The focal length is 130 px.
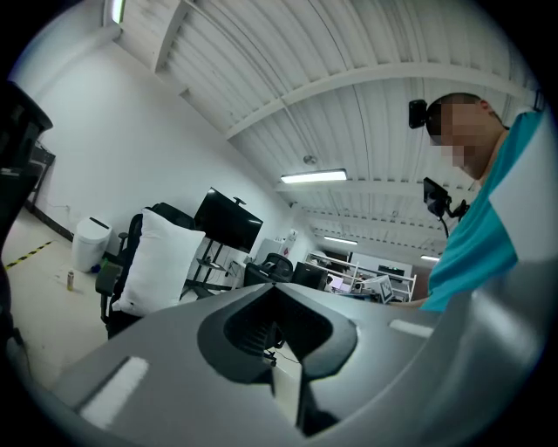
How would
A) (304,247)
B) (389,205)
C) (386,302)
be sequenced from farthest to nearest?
(304,247)
(389,205)
(386,302)

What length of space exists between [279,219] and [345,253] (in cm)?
362.1

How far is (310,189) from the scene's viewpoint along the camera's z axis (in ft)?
8.802

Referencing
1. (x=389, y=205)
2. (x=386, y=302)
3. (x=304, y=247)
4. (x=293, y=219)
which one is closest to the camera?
(x=386, y=302)

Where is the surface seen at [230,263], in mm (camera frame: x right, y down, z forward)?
(-950, 861, 2557)

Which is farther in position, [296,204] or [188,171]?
[296,204]

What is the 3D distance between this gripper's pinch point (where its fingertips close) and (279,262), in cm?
102.9

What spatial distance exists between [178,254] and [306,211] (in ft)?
12.874

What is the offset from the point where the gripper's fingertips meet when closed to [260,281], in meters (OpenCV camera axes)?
(-0.143, 0.434, 0.897)

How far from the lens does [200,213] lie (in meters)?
1.717

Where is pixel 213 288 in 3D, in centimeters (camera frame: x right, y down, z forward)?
(-127.4, 134.6, 232.5)

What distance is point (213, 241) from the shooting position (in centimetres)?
207.3

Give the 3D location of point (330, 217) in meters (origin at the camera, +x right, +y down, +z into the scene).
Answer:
(1.586, -0.105, 3.780)

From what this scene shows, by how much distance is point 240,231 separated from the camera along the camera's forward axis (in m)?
2.257

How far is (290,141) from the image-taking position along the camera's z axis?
6.570ft

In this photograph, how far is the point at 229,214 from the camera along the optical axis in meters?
2.070

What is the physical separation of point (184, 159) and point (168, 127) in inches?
23.59

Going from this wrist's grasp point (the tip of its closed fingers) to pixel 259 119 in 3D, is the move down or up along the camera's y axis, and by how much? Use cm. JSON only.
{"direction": "up", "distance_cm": 149.3}

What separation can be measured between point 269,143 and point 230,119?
832mm

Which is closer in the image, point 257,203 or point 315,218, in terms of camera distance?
point 257,203

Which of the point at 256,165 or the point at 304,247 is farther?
the point at 304,247

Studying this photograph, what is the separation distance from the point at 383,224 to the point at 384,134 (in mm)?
2495

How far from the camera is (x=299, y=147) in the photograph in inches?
80.95

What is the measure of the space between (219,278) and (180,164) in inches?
86.40

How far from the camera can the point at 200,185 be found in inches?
78.69

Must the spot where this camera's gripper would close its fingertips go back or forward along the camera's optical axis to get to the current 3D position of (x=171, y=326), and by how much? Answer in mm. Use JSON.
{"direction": "back", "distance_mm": 64}

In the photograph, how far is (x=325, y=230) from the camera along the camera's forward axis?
5.007 meters
